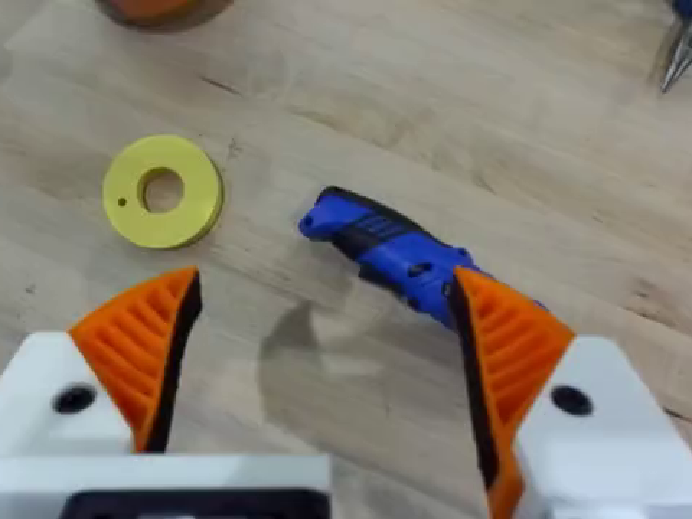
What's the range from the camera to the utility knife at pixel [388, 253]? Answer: ~371 millimeters
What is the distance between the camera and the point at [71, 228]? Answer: ~402 millimeters
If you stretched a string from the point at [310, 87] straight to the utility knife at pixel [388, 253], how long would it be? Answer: ~156 millimeters
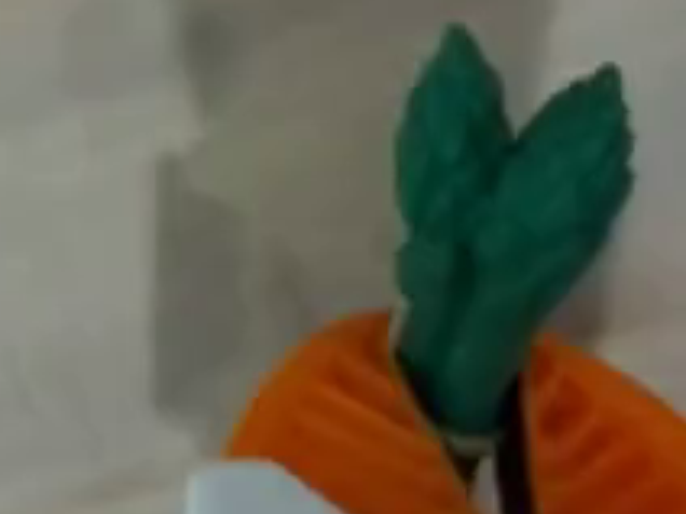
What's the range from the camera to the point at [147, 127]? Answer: ~285 millimeters
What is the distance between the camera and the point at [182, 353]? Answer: ~298 millimeters
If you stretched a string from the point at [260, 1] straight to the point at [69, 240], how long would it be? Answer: ~73 millimeters
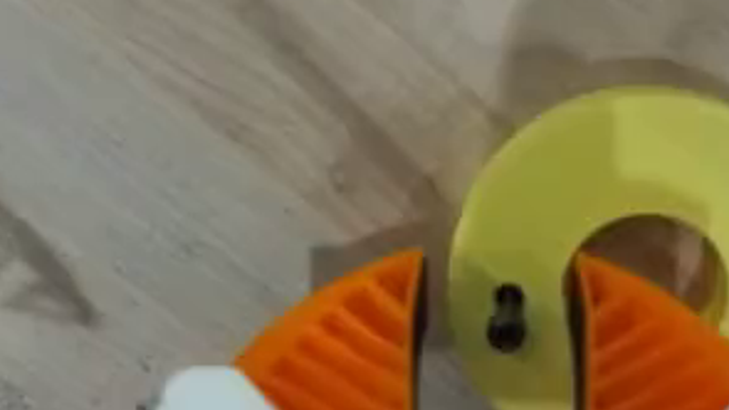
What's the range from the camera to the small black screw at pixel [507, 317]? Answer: ~195 millimeters
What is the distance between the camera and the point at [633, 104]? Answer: ~191 millimeters
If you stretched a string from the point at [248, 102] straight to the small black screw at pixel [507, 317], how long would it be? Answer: ~80 millimeters
